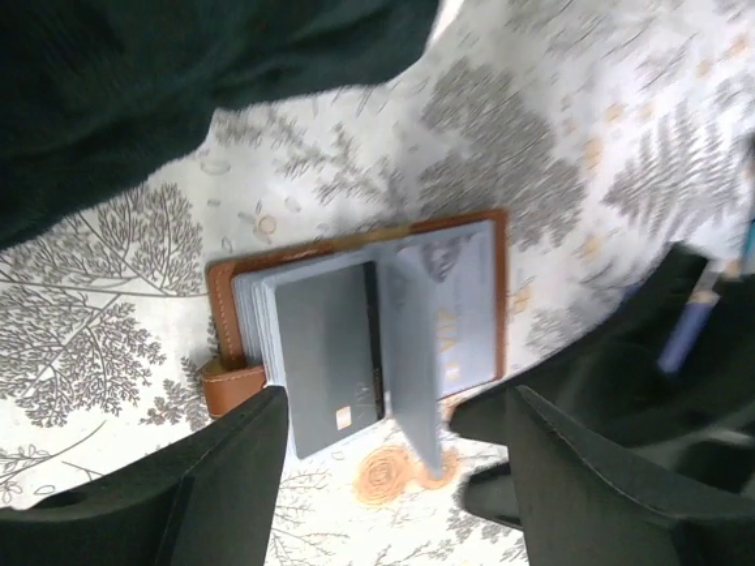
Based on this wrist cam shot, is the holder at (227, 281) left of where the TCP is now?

yes

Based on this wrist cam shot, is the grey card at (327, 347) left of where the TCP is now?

yes

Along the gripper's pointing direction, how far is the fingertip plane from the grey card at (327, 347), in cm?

roughly 8 centimeters

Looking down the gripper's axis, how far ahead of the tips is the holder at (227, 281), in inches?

roughly 3 inches

